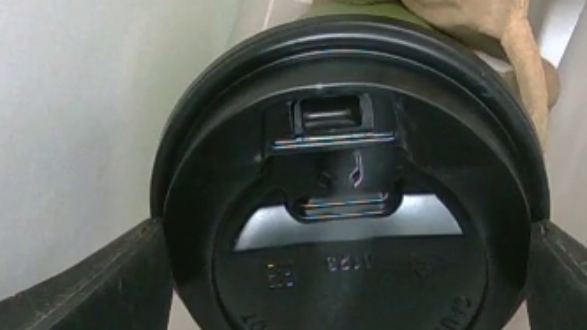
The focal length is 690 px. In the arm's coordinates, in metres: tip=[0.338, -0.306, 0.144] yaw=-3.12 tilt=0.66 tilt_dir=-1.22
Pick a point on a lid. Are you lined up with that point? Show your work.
Lid: pixel (348, 187)
Going straight down, the gripper lands at: (348, 238)
Gap right in the picture ≈ 0.002 m
Gap up in the picture ≈ 0.015 m
Picture right, in the arm's axes = (cos(yaw), sin(yaw)) = (cos(-3.12), sin(-3.12)) = (-1.000, -0.022)
Picture up, in the arm's axes = (-sin(yaw), cos(yaw)) = (0.022, -1.000)
Move = gap right × picture right + gap up × picture up = 0.002 × (-1.000, -0.022) + 0.015 × (0.022, -1.000) = (-0.002, -0.015) m
Goal = tip + move = (0.338, -0.306) + (-0.002, -0.015) = (0.336, -0.321) m
Distance to move = √((-0.002)² + (-0.015)²) = 0.015 m
Lined up (within 0.02 m)? 0.015 < 0.02, so yes
